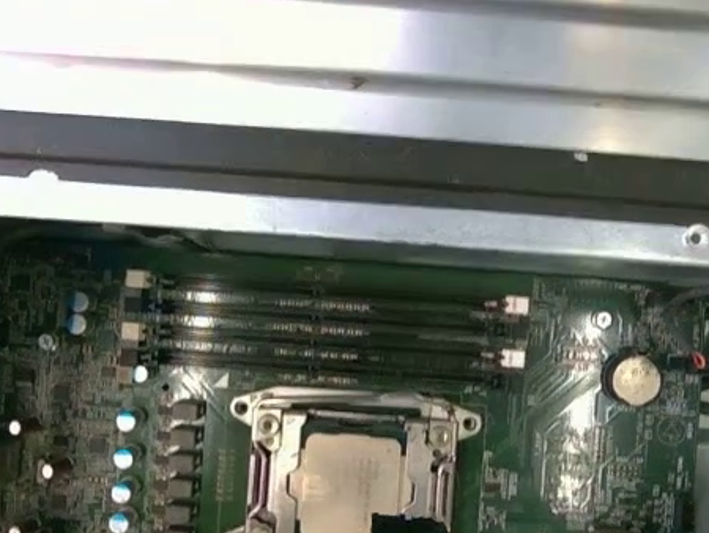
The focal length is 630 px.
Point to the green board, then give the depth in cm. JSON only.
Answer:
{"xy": [561, 395], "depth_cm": 25.6}

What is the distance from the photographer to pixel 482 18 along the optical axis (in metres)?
0.295

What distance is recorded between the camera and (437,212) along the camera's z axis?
4.37 inches

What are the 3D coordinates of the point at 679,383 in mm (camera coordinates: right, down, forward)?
(137, 49, 255)

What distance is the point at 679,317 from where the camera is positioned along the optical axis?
257 mm

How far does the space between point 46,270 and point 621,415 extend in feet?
0.817

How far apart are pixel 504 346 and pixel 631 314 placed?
0.060 m

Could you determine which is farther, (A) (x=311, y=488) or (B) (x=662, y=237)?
(A) (x=311, y=488)

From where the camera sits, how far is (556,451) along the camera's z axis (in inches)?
10.00

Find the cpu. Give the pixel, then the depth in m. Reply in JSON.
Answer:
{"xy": [352, 484], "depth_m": 0.246}

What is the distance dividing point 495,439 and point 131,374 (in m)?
0.154

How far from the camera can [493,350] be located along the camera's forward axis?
9.76 inches

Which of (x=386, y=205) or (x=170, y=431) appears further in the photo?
(x=170, y=431)

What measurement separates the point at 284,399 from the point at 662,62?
0.232 meters

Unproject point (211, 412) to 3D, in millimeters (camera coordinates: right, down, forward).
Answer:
(-59, 61, 258)

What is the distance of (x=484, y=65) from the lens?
11.58 inches

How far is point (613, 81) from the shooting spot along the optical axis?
0.292 metres

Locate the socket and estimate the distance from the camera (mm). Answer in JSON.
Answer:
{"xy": [353, 417], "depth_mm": 250}

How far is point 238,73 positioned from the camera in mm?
297

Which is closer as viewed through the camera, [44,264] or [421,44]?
[44,264]
